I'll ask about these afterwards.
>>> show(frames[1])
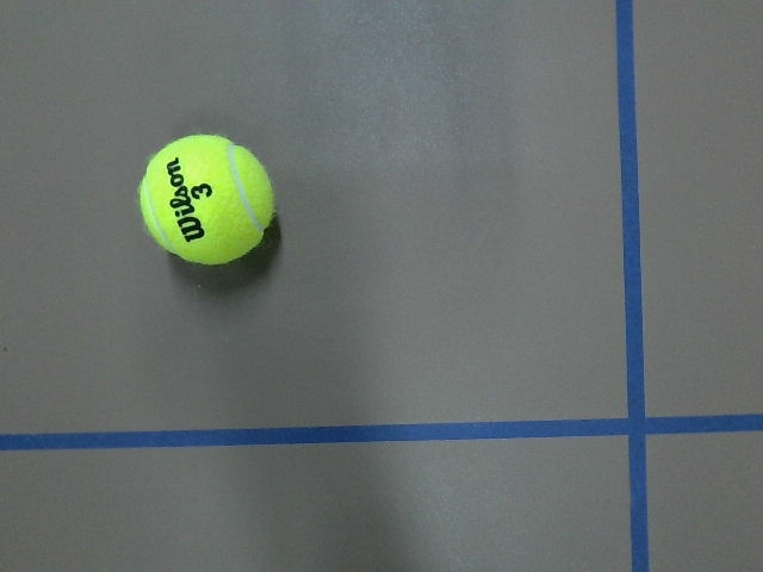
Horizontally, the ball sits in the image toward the left.
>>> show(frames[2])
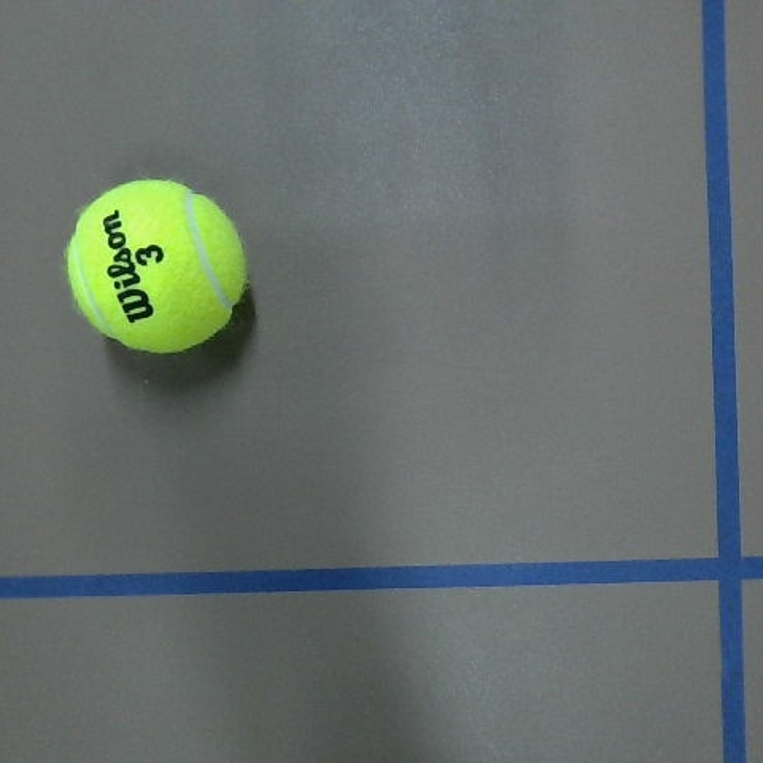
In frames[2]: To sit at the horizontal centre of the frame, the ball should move right.
